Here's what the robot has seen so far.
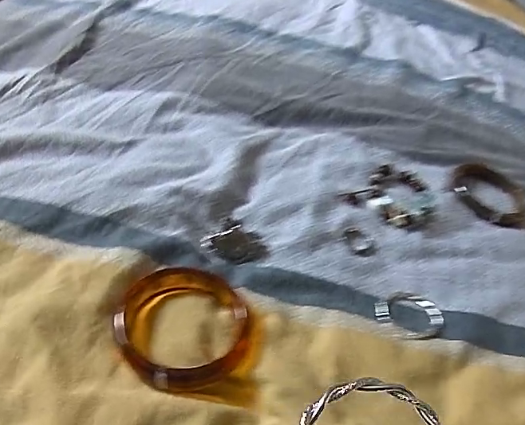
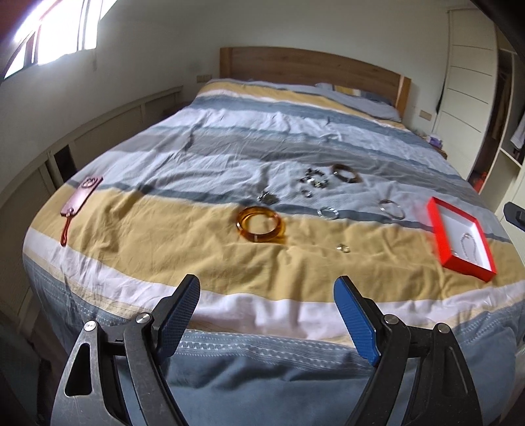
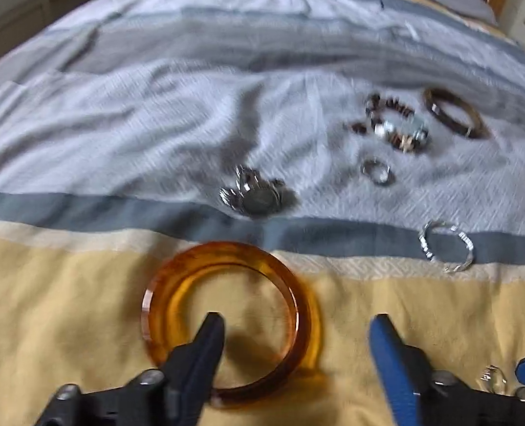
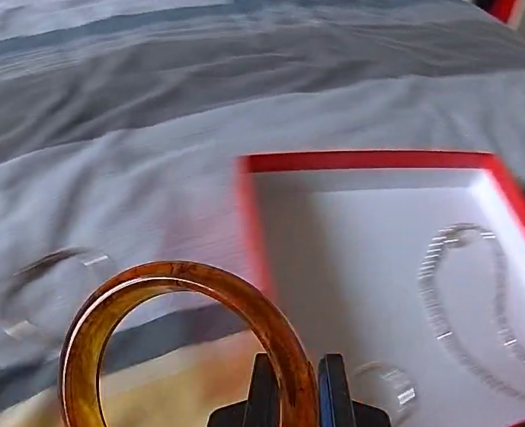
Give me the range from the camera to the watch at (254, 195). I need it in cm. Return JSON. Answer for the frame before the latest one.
{"value_cm": 17.3}

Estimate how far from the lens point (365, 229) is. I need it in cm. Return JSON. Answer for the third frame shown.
{"value_cm": 16.3}

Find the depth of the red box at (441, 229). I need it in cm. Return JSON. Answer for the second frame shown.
{"value_cm": 32.3}

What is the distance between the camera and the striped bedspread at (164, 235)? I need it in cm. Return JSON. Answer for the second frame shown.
{"value_cm": 30.6}

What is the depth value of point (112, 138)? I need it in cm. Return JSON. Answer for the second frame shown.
{"value_cm": 102.9}

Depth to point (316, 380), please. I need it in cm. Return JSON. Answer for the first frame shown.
{"value_cm": 24.0}

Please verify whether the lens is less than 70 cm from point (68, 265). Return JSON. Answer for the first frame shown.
{"value": true}

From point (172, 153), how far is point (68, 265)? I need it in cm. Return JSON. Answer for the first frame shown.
{"value_cm": 13.4}

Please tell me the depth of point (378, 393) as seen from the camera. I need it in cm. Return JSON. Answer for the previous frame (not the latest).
{"value_cm": 10.3}

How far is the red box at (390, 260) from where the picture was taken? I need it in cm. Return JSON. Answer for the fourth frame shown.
{"value_cm": 30.9}

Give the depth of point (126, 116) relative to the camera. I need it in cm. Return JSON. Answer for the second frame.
{"value_cm": 109.9}

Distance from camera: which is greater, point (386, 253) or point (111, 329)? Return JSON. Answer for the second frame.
{"value": "point (386, 253)"}

